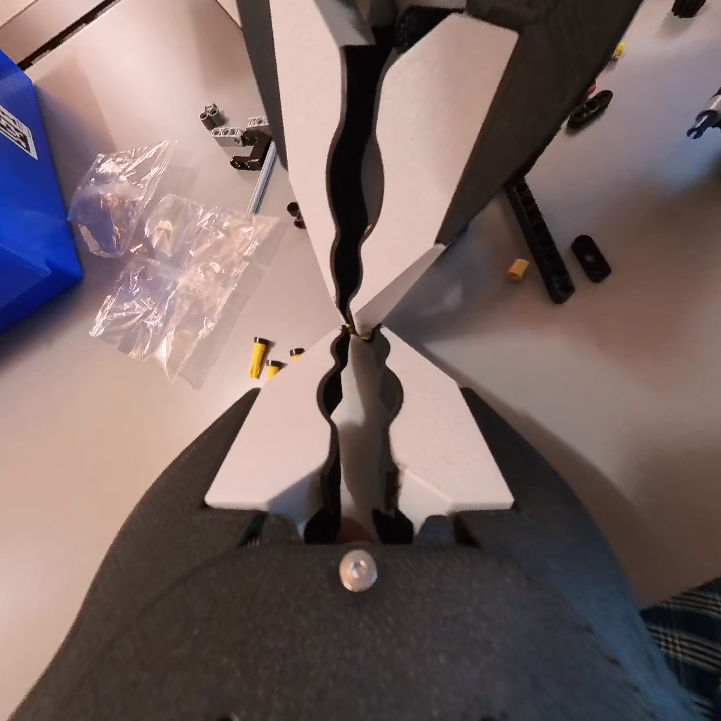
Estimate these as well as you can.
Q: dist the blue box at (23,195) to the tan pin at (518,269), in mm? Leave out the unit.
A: 310
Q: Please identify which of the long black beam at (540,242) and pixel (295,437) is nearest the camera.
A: pixel (295,437)
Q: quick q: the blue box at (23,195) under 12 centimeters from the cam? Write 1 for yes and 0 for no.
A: 0
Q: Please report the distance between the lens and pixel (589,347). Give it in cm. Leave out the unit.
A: 13.3
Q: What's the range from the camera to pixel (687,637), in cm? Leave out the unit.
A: 11.3
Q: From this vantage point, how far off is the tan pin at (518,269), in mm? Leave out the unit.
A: 140
